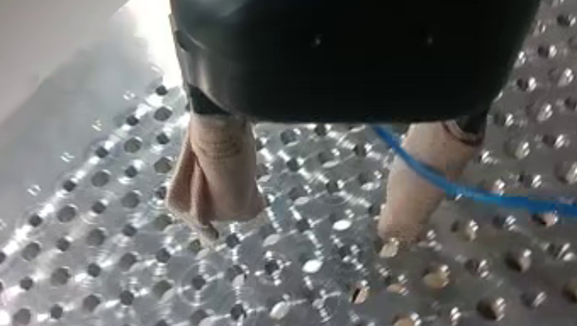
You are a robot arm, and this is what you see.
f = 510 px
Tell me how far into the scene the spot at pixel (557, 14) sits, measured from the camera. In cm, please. It's about 22.7 cm away.
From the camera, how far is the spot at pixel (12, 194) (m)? I'd say 0.232 m.
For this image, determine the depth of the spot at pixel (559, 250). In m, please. It's 0.177 m away.
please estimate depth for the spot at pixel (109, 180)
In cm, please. Close to 22.7 cm.
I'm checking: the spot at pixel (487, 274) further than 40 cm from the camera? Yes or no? no
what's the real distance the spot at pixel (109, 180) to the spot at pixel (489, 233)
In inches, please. Roughly 6.2 in in a straight line.
